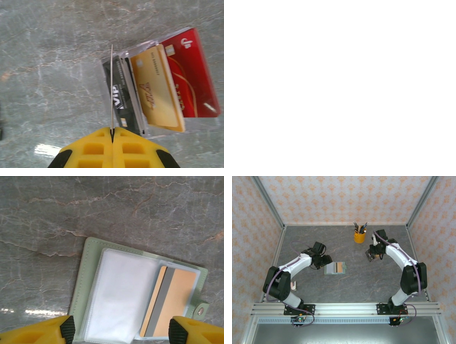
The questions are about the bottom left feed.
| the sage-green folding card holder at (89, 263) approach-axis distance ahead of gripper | 59 millimeters |
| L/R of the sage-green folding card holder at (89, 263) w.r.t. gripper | left |
